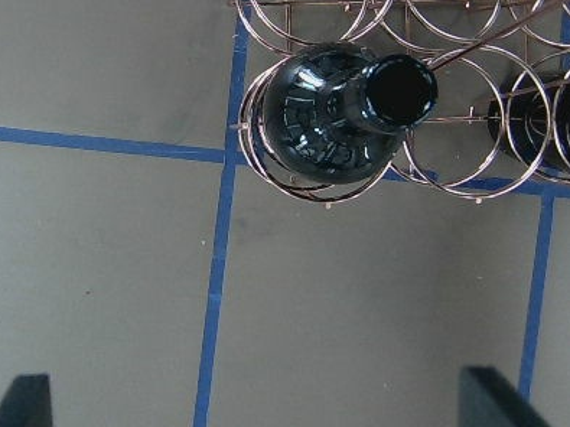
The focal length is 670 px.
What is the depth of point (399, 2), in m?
0.481
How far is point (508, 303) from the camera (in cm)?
49.0
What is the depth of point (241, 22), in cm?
48.1
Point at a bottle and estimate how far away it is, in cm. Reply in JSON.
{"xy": [321, 108], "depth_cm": 30.6}
